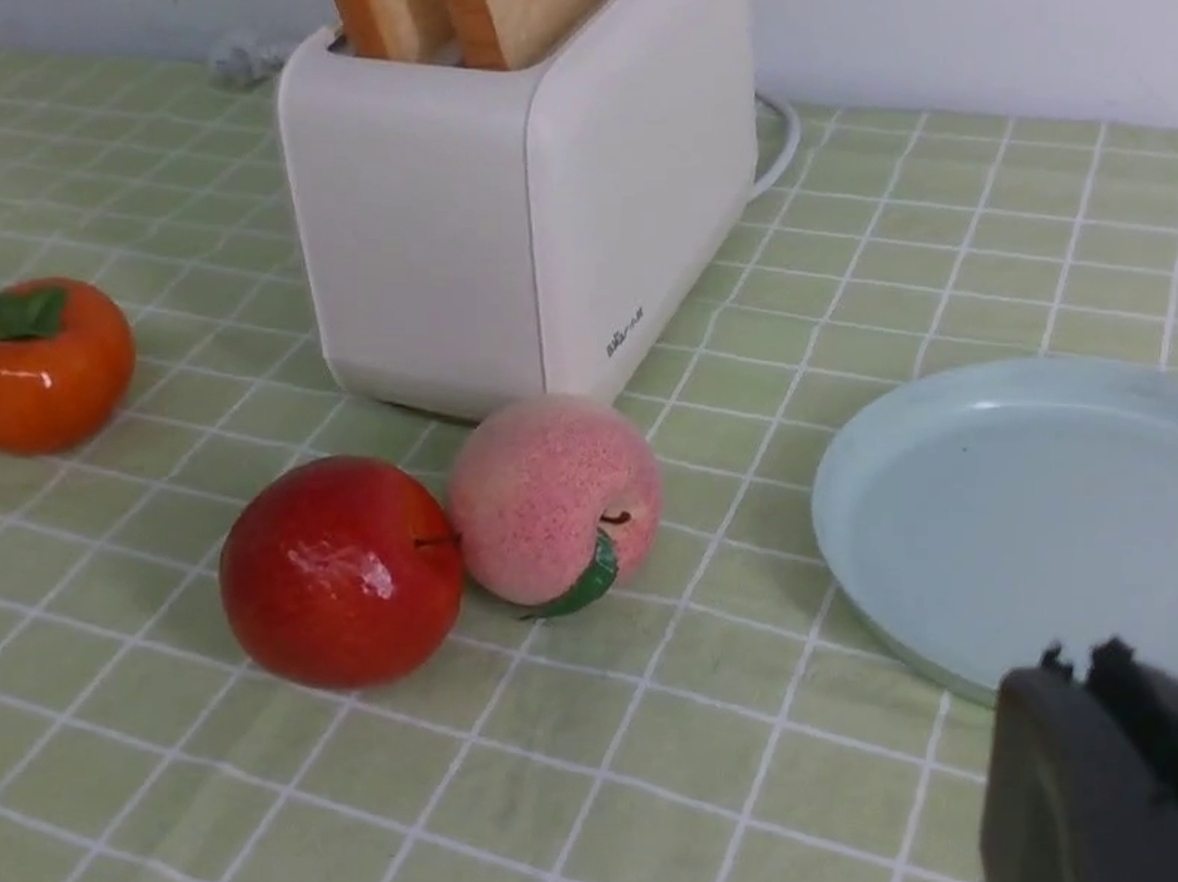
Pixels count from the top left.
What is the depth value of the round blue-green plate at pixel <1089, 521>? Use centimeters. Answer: Around 50.5 centimeters.
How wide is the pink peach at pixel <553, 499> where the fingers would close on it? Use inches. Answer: Best guess: 3.0 inches.
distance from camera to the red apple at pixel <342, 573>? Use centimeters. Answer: Roughly 43.9 centimeters.
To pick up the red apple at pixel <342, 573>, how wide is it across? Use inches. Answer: Close to 3.2 inches.
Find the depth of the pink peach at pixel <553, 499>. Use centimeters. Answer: Estimated at 45.8 centimeters.
